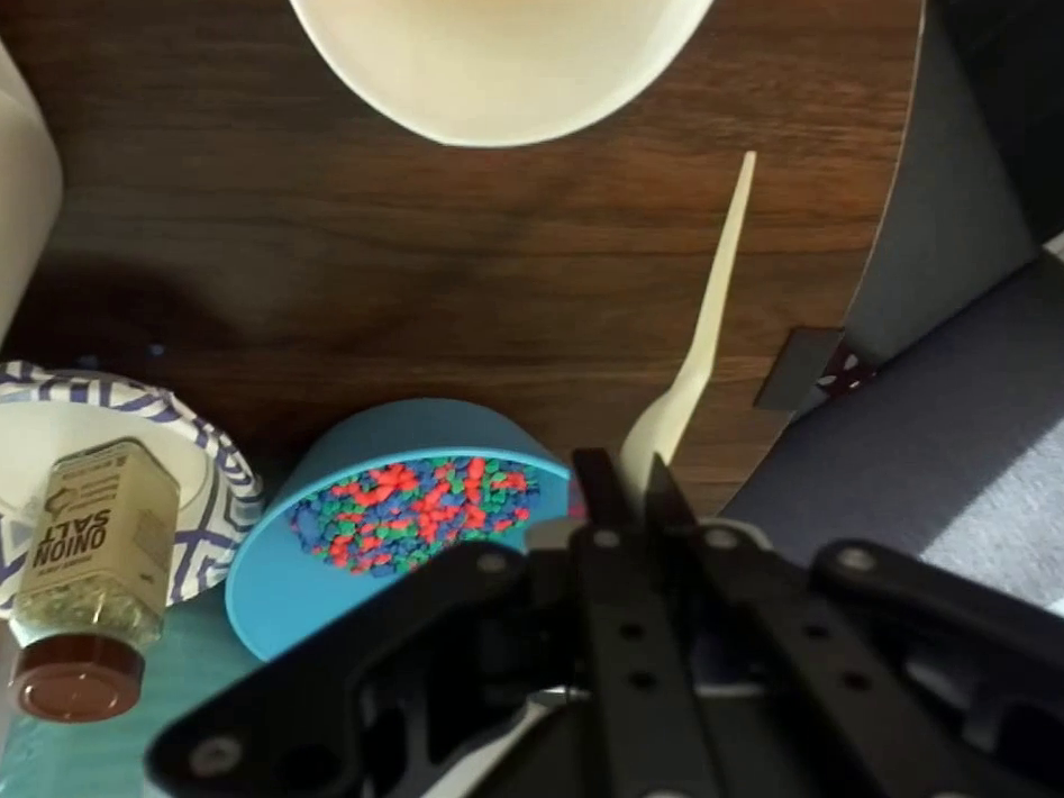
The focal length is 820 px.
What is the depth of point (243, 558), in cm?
35.7
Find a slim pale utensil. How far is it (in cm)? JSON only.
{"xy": [654, 436], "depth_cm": 16.6}
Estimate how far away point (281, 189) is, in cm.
30.8
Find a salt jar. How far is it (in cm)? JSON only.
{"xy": [90, 602], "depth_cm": 31.1}
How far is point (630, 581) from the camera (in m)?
0.11
